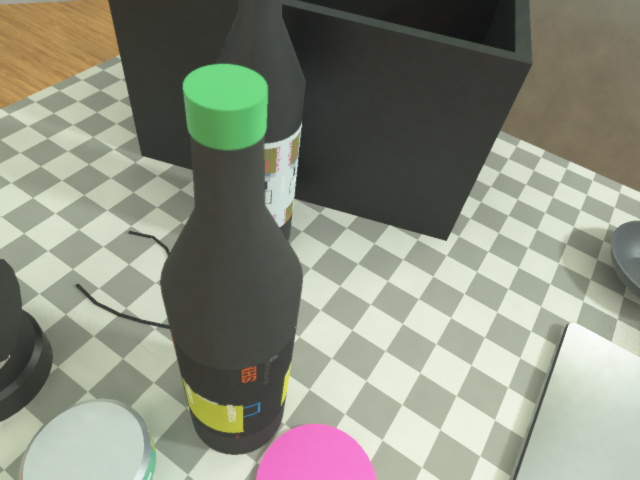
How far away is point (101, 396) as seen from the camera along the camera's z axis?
1.287 feet

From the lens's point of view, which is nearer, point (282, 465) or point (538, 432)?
point (282, 465)

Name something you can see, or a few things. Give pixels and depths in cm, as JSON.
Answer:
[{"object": "bottle", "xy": [231, 270], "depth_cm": 21.8}]

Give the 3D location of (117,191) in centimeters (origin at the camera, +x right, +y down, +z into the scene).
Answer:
(-22.9, -5.5, 54.2)

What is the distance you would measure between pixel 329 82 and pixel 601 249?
38.4cm

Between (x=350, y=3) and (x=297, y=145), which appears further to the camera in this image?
(x=350, y=3)

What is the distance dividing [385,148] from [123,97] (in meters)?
0.39

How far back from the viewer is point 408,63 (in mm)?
411

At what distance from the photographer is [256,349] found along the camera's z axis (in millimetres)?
251

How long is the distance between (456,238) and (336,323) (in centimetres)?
18.9

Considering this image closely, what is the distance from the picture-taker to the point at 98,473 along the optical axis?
0.32 metres

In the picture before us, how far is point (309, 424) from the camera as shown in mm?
393

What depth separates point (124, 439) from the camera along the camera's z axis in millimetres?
340

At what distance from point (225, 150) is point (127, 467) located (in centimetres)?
26.1

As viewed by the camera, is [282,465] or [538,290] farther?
[538,290]

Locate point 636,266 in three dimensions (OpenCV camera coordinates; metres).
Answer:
(0.366, 0.031, 0.553)

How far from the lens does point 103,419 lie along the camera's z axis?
0.35 m

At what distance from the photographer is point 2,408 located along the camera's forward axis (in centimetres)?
35.8
